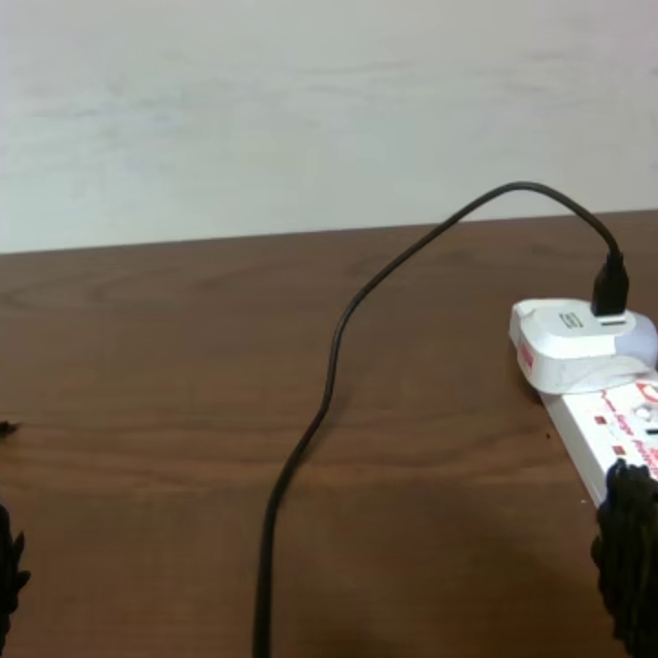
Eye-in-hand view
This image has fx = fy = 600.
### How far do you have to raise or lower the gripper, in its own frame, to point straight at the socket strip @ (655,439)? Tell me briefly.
Move 10.1 cm down.

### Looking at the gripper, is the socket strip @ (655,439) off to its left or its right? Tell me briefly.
Right, I think.

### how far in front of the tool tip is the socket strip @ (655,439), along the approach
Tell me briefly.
Approximately 17.2 cm.

